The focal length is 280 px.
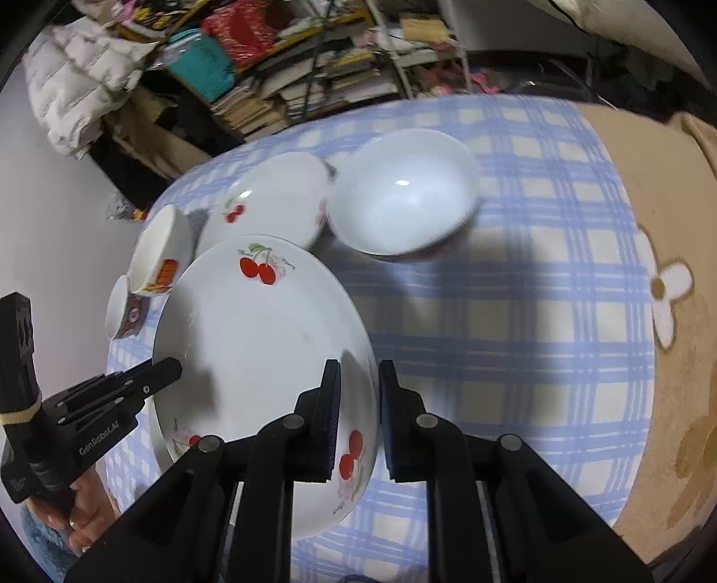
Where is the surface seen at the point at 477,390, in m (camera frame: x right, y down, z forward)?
(0.080, 0.062, 0.166)

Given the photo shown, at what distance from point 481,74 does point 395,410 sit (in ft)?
3.90

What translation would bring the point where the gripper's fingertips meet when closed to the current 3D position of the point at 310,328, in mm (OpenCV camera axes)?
(-28, -19, 23)

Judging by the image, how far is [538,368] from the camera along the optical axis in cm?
15.1

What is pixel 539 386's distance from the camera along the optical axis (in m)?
0.15

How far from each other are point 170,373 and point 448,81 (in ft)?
3.38

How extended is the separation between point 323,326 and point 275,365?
0.148 feet

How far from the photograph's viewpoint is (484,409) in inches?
6.30

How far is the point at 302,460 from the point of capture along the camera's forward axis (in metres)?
0.07

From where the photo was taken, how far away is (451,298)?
7.52 inches

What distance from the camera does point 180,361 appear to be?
17.9 centimetres

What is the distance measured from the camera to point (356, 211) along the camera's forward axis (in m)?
0.22

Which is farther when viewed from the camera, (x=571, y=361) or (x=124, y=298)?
(x=124, y=298)

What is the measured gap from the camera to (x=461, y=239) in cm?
19.8

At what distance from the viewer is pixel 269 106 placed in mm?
801

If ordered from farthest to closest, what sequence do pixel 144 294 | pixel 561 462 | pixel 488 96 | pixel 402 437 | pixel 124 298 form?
pixel 124 298
pixel 144 294
pixel 488 96
pixel 561 462
pixel 402 437

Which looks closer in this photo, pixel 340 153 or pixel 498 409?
pixel 498 409

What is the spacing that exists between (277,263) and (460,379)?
13.9 centimetres

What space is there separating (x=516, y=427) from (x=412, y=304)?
11.7 centimetres

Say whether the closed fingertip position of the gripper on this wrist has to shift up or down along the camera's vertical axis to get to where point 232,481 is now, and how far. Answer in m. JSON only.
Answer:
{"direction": "down", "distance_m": 0.019}

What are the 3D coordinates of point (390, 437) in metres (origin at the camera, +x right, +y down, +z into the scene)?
(0.010, 0.041, 0.074)

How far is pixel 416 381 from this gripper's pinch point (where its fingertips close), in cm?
7.4

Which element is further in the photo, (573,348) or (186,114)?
(186,114)

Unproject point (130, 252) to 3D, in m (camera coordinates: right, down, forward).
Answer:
(-1.114, -0.223, 0.998)

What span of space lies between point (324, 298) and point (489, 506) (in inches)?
4.54

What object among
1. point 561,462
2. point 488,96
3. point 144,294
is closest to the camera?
point 561,462

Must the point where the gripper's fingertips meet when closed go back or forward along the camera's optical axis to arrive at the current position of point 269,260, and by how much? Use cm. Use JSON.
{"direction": "forward", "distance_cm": 2.5}
